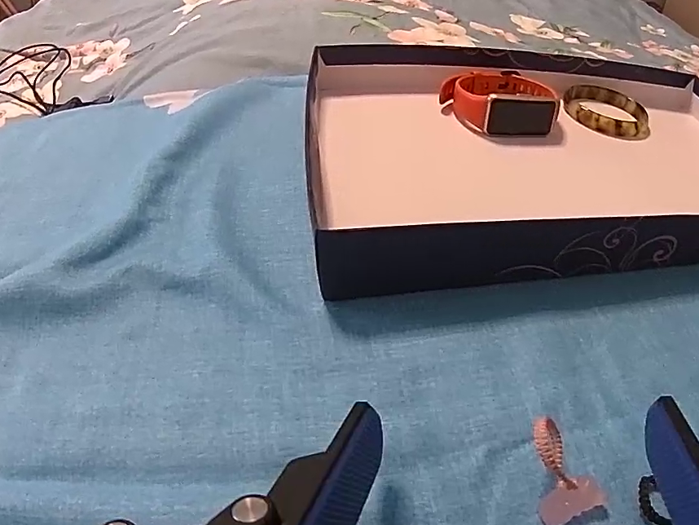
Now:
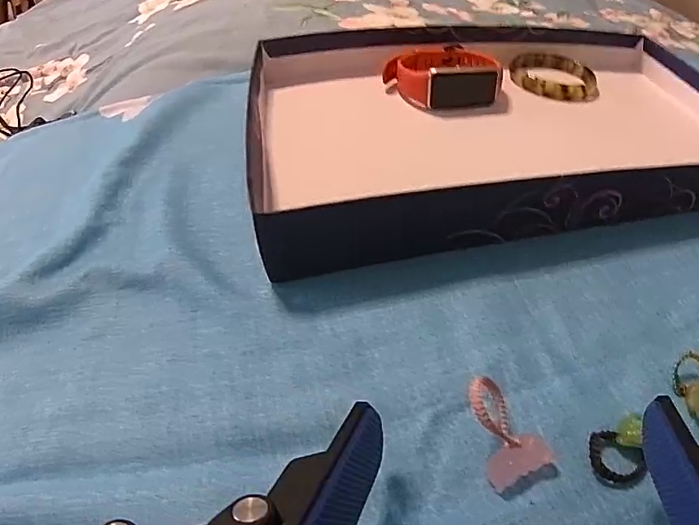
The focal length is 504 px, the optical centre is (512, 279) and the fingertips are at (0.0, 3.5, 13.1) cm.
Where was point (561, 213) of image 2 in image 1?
[619, 254]
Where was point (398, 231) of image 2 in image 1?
[460, 260]
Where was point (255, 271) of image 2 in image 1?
[307, 287]
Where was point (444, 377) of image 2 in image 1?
[500, 412]
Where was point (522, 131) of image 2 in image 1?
[576, 165]
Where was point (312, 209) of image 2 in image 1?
[374, 230]
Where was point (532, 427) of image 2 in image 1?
[584, 468]
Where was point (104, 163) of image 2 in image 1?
[150, 155]
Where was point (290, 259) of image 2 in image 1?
[347, 279]
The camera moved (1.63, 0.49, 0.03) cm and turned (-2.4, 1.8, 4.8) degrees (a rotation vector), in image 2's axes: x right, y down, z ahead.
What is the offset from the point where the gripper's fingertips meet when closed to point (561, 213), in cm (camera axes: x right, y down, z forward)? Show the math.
Match in image 1: (619, 254)
Lens distortion: small
Without the rotation = (619, 254) rotated by (2.4, -1.8, -4.8) degrees = (600, 225)
Disparity in x = 600 - 561 = 39 px
Pixels from centre = 600 - 512 = 88 px
Depth = (focal length * move right - pixels from centre * move ahead) / disparity = (504 * 1.63 - 88 * 0.03) / 39 = (821.52 - 2.64) / 39 = 818.88 / 39 = 21.0 cm
Right of the camera = (x - centre x) * depth / focal length = (561 - 512) * 21.0 / 504 = 2.0 cm
Down from the camera = (y - centre y) * depth / focal length = (213 - 279) * 21.0 / 504 = -2.8 cm
From the fingertips = (right, down, depth) - fingertips = (2.0, -2.8, 21.0) - (0.0, 3.5, 13.1) = (2.0, -6.3, 7.9) cm
Between the fingers? no
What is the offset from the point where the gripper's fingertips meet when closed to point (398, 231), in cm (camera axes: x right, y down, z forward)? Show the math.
Match in image 1: (460, 260)
Lens distortion: small
Without the rotation = (460, 260) rotated by (2.4, -1.8, -4.8) degrees = (442, 244)
Disparity in x = 442 - 398 = 44 px
Pixels from centre = 442 - 512 = -70 px
Depth = (focal length * move right - pixels from centre * move ahead) / disparity = (504 * 1.63 - (-70) * 0.03) / 44 = (821.52 - (-2.1)) / 44 = 823.62 / 44 = 18.7 cm
Right of the camera = (x - centre x) * depth / focal length = (398 - 512) * 18.7 / 504 = -4.2 cm
Down from the camera = (y - centre y) * depth / focal length = (231 - 279) * 18.7 / 504 = -1.8 cm
From the fingertips = (right, down, depth) - fingertips = (-4.2, -1.8, 18.7) - (0.0, 3.5, 13.1) = (-4.2, -5.3, 5.6) cm
Between the fingers? no
